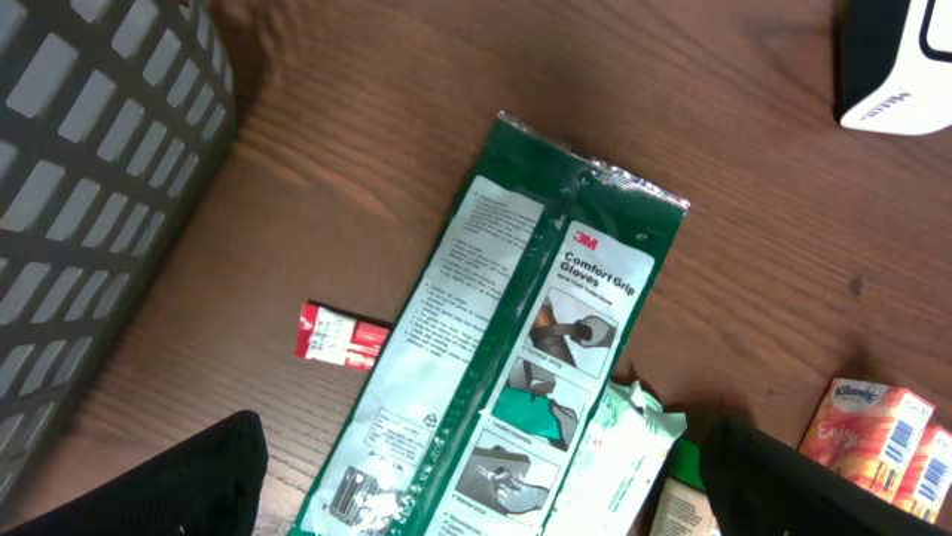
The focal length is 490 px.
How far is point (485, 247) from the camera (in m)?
0.306
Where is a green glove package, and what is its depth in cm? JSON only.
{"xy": [448, 463], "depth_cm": 28.4}
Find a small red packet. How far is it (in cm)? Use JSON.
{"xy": [342, 337], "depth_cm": 30.2}
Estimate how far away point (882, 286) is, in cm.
36.3
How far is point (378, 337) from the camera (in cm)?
30.3
